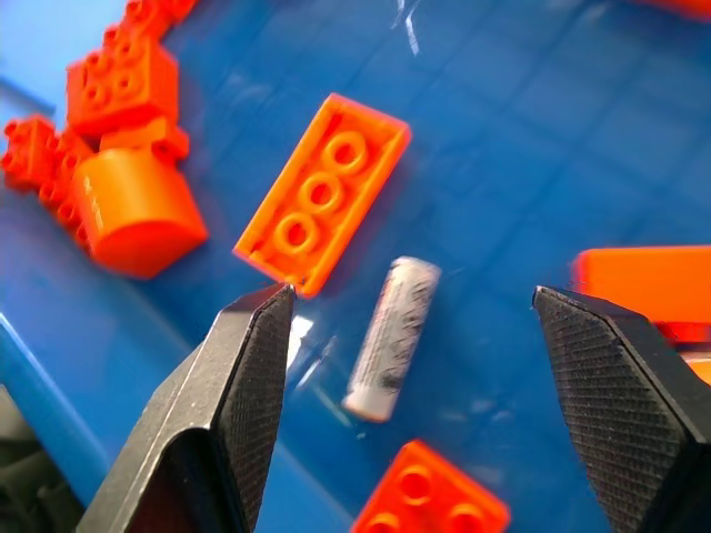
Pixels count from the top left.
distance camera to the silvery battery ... 13 cm
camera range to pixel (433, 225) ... 14 cm
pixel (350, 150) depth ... 15 cm
